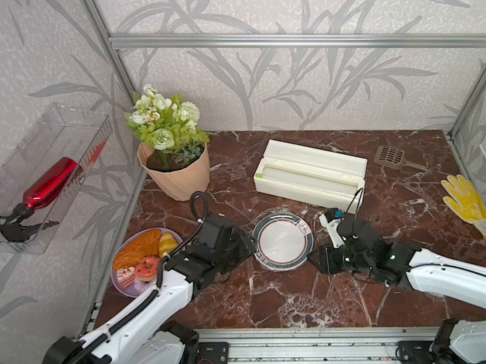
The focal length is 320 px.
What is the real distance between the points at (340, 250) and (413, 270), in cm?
18.9
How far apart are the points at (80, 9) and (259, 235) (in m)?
0.794
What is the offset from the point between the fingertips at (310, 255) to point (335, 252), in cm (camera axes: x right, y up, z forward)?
5.0, 3.3, -8.5
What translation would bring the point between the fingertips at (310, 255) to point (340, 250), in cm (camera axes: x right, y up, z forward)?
6.0, 4.1, -9.3
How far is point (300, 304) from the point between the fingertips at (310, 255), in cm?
13.6
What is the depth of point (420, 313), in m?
0.822
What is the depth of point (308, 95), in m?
1.148
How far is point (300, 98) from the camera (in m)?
1.157
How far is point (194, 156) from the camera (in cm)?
97.4
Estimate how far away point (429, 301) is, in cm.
84.0
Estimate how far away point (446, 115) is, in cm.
122.6
